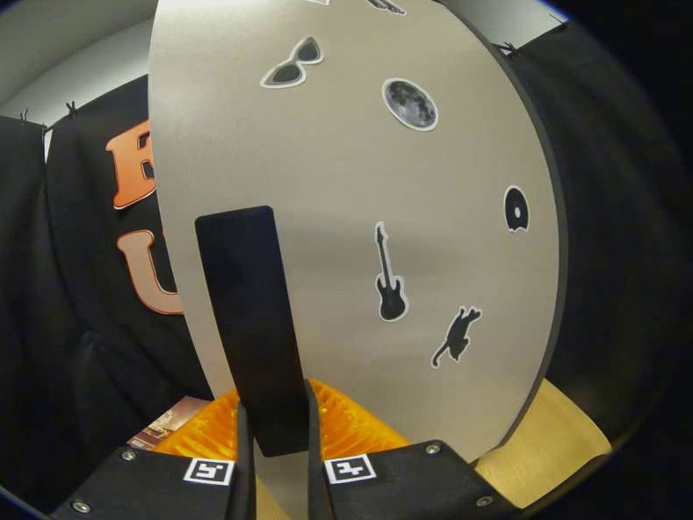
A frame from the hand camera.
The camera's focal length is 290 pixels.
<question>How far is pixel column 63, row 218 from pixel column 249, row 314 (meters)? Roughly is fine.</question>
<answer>1.11</answer>
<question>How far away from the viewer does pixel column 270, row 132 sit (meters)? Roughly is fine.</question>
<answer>0.15</answer>
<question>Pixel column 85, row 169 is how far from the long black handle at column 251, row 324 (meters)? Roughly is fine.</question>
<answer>1.08</answer>
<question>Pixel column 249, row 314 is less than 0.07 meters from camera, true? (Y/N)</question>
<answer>N</answer>
